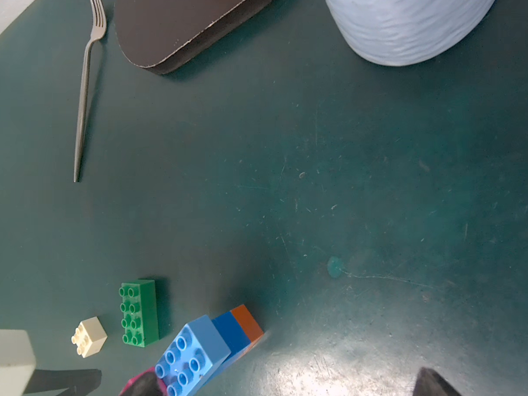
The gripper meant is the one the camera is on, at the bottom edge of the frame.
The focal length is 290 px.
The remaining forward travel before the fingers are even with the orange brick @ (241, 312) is 13.8 centimetres.
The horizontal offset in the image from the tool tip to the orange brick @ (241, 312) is 3.6 centimetres to the left.
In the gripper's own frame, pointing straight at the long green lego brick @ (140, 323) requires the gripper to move down.
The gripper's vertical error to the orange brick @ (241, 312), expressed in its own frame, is 9.4 centimetres down.
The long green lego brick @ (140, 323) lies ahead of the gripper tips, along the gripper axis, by 17.7 centimetres.
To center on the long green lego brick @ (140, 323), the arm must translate left.
